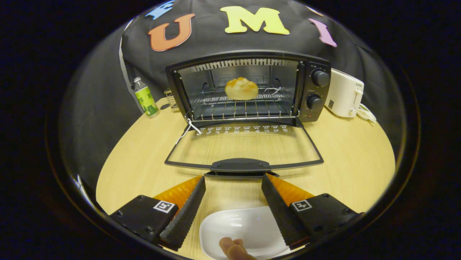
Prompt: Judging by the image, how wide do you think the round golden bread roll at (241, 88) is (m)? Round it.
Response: 0.06m

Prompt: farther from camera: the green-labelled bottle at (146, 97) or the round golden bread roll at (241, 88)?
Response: the green-labelled bottle

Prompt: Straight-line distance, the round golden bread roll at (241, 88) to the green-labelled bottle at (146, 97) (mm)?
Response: 364mm

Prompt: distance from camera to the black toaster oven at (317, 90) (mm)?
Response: 172mm

